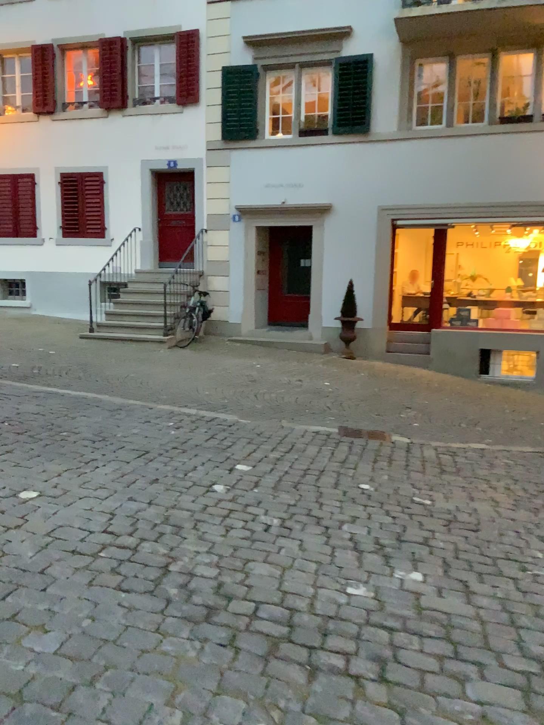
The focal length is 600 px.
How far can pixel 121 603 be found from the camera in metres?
2.42

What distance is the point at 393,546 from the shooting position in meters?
3.30

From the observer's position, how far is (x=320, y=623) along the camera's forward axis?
2.43m

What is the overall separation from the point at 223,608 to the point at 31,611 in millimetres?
747

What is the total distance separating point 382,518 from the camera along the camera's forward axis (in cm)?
373

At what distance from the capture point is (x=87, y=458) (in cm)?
432

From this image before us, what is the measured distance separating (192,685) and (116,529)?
1316 millimetres

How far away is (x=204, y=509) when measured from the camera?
11.7ft

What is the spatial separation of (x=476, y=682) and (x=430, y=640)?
266mm

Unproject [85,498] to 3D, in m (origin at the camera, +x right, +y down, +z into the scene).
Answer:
(-1.10, 0.85, 3.55)

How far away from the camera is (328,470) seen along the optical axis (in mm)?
4656

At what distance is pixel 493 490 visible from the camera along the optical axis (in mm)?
4543

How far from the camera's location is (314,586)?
2.75 m

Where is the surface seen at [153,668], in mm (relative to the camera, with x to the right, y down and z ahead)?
(-398, 1060, 2027)

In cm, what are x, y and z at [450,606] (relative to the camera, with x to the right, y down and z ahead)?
(80, 112, 267)
